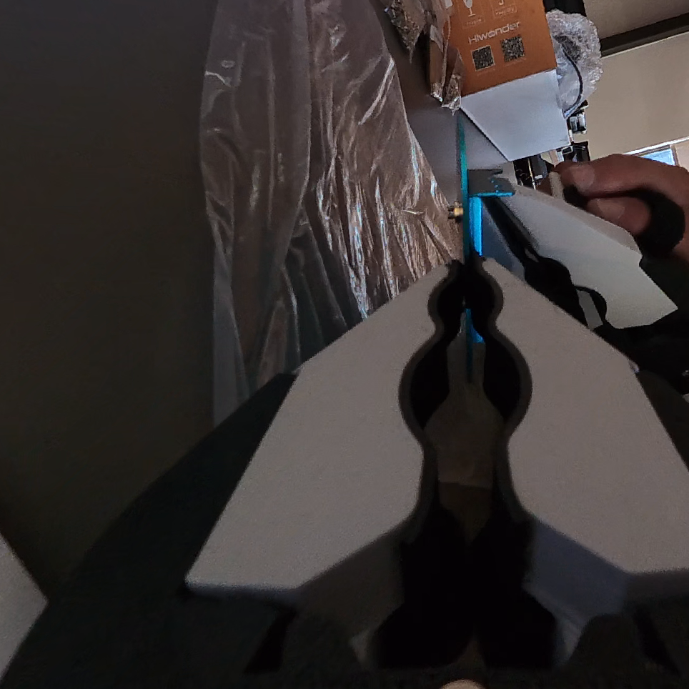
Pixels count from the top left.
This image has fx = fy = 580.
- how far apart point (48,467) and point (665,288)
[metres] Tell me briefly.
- Point (665,288) lies at a distance from point (48,467) of about 0.194m.
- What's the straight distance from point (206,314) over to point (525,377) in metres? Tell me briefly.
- The 3D distance between point (206,314) and point (525,377) comes to 0.077m.
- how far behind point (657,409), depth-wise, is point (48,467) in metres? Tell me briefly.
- Seen from the camera, point (48,467) lies further off than point (657,409) by about 0.022m.
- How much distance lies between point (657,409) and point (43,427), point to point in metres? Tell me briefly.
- As the crow flies, point (657,409) to point (43,427) is 0.094m.
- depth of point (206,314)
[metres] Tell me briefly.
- Point (206,314) sits 0.140m from the camera.
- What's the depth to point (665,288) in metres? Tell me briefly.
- The distance from the camera to point (665,288) is 0.196m.
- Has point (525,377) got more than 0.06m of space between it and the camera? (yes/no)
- yes
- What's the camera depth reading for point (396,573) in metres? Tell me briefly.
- Seen from the camera, point (396,573) lies at a depth of 0.072m.
